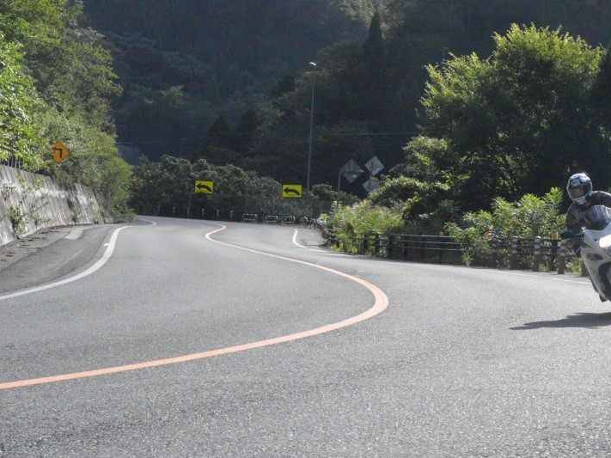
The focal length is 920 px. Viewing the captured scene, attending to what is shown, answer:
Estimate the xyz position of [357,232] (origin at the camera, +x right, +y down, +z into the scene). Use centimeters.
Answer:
(203, 14, 3629)

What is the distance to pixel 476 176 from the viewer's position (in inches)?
1499

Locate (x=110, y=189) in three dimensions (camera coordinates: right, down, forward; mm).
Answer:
(-11801, -2391, 55629)

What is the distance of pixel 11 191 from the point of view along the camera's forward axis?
78.5ft

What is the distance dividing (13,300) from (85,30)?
70837 millimetres

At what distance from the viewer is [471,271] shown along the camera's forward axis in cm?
2032

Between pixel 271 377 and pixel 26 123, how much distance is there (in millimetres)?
17000

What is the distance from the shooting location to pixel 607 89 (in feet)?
122

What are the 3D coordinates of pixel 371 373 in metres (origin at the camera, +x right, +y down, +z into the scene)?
(0.45, 0.98, 6.24)

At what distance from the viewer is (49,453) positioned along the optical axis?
13.7ft

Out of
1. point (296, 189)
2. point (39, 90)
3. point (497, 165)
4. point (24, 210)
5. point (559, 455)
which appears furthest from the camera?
point (296, 189)

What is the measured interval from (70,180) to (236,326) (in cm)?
3620

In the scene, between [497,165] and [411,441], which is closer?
[411,441]

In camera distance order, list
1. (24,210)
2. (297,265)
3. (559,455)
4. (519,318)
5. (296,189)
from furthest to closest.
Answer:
1. (296,189)
2. (24,210)
3. (297,265)
4. (519,318)
5. (559,455)

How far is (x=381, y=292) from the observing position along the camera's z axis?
1275cm

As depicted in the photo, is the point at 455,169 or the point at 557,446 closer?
the point at 557,446

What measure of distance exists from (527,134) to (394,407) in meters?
33.0

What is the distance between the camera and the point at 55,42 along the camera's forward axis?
50.8 metres

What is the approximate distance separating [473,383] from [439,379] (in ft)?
0.80

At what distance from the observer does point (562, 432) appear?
4655 mm

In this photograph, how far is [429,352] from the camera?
7194 mm

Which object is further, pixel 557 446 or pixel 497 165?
pixel 497 165

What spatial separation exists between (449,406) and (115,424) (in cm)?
187
